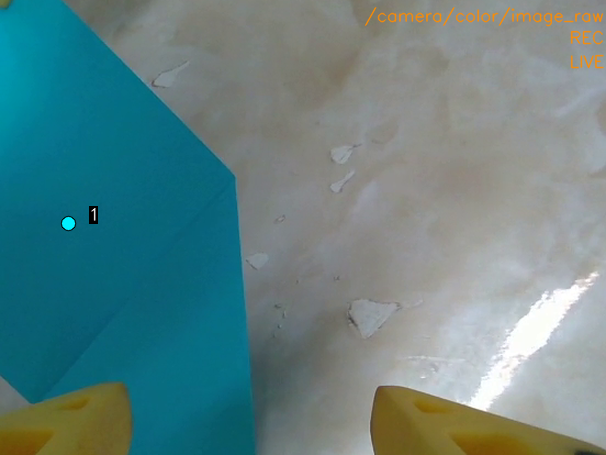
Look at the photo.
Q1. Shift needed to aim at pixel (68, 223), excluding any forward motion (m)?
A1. 0.047 left, 0.029 up

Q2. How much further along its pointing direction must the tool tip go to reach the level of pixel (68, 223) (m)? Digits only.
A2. 0.034

